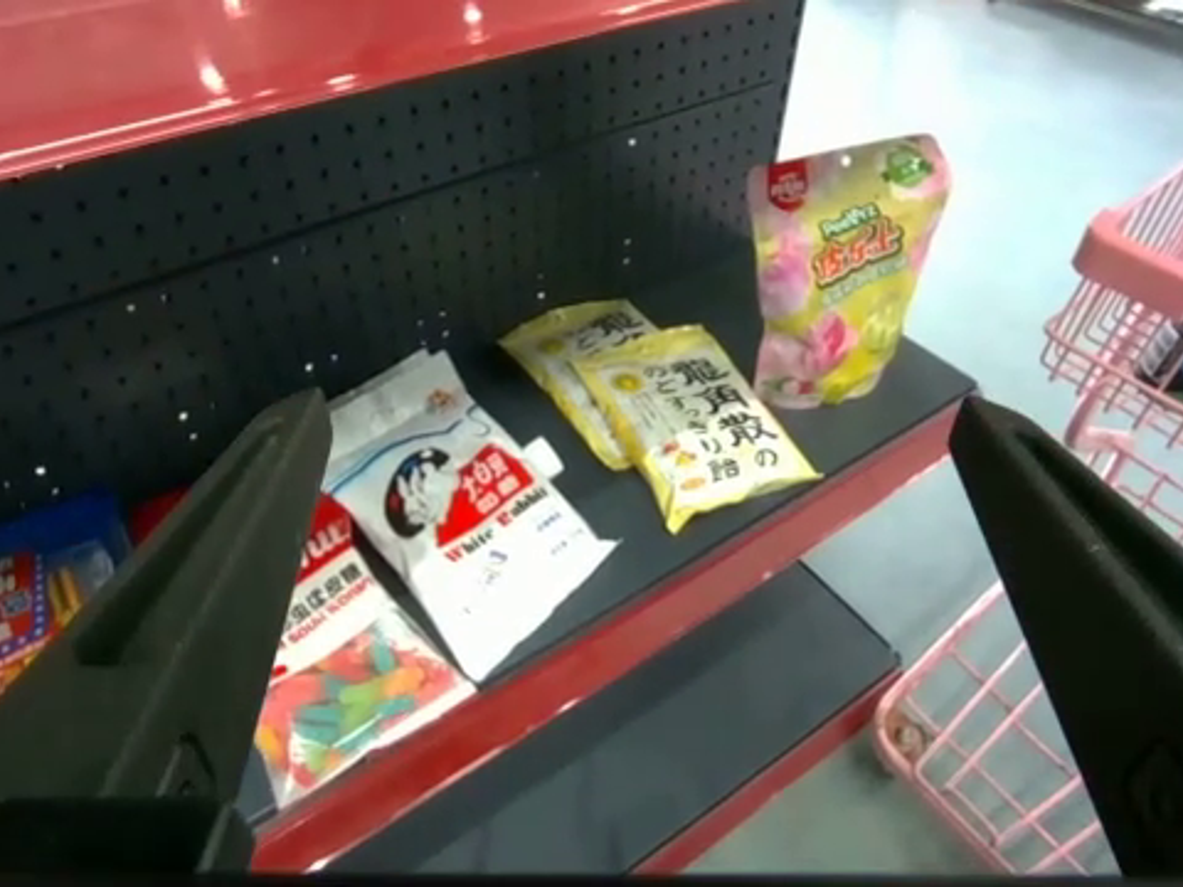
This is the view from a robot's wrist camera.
Question: Does the white candy bag at (474, 528) measure wider than 2.2 inches across? Answer yes or no.
Answer: yes

Question: Tell me how far it is between the white candy bag at (474, 528) and the cart at (977, 730).
Answer: 29.2 inches

Question: Please estimate the real-world length of the white candy bag at (474, 528), taking its longest visible dimension.
Answer: 8.2 inches

